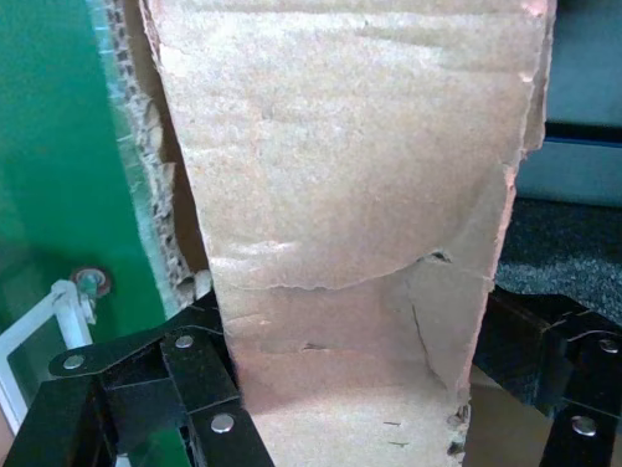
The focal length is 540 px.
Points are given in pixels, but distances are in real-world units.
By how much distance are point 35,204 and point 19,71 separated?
0.296 m

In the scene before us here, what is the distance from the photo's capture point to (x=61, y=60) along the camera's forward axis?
38.83 inches

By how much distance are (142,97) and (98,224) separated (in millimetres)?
1113

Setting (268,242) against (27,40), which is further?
(27,40)

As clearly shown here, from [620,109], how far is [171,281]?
0.287m

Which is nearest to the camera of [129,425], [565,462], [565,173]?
[565,462]

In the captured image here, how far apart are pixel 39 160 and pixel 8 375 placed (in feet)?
1.410

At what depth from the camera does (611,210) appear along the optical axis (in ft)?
1.016

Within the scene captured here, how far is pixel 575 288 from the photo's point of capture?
0.921ft

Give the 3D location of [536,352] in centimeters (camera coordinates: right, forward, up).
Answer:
(5.4, 12.6, -2.8)

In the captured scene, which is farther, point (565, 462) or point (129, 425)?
point (129, 425)

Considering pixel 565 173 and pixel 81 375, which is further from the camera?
pixel 565 173

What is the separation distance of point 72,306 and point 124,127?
44.45 inches

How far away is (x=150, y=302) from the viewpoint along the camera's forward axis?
123.2 centimetres

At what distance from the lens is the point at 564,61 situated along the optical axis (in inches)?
12.33

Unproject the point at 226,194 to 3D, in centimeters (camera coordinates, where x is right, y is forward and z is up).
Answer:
(-1.6, 10.2, 0.7)

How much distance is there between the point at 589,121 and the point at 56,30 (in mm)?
925

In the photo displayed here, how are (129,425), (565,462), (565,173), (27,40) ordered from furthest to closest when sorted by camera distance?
1. (27,40)
2. (565,173)
3. (129,425)
4. (565,462)

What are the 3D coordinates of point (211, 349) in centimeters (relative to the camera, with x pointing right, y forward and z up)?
(-2.2, 11.8, -2.5)

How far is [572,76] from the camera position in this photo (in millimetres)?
314

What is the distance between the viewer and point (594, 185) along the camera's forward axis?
0.311 m

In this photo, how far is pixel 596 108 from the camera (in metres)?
0.317

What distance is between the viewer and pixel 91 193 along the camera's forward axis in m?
1.123
